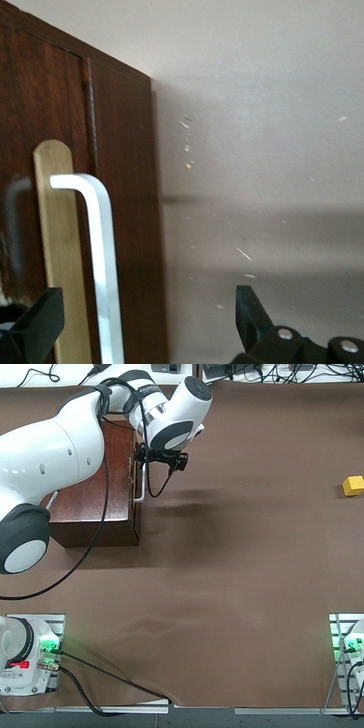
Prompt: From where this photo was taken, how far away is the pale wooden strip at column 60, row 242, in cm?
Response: ~16.7 centimetres

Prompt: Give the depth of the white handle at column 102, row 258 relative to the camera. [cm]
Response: ~15.9 centimetres

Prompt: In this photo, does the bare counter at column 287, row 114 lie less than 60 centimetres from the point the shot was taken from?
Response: Yes

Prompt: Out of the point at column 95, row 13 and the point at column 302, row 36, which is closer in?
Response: The point at column 302, row 36

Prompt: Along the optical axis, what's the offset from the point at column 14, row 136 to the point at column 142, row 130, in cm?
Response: ~14.2 centimetres

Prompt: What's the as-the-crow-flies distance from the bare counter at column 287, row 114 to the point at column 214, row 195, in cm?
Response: ~10.1 centimetres

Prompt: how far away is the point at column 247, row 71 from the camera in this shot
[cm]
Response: ~27.5 centimetres

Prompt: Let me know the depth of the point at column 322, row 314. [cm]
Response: ~27.5 centimetres

